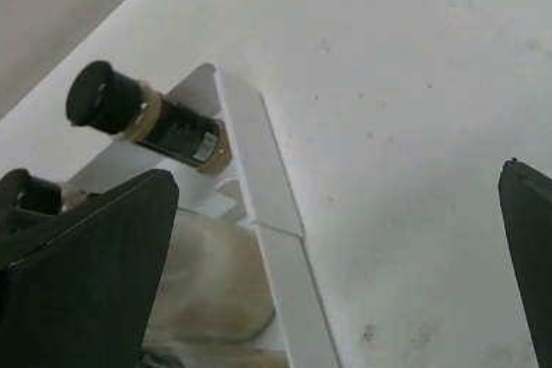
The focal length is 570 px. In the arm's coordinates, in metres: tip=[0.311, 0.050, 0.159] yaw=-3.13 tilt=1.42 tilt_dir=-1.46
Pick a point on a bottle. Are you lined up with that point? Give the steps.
Bottle: pixel (113, 103)
Where the gripper would land if it went straight down: (538, 277)
Error right in the picture ≈ -0.190 m
Error up in the picture ≈ 0.106 m
Picture right, in the arm's axes = (cos(yaw), sin(yaw)) = (cos(-3.13), sin(-3.13)) = (-1.000, -0.012)
Picture up, in the arm's axes = (-sin(yaw), cos(yaw)) = (0.012, -1.000)
Move = error right · picture right + error up · picture up = -0.190 · (-1.000, -0.012) + 0.106 · (0.012, -1.000) = (0.191, -0.104) m
New position = tip + move = (0.311, 0.050) + (0.191, -0.104) = (0.502, -0.054) m
Distance to move = √(0.191² + (-0.104)²) = 0.217 m
Lined up (within 0.02 m)? 0.217 ≥ 0.02, so no
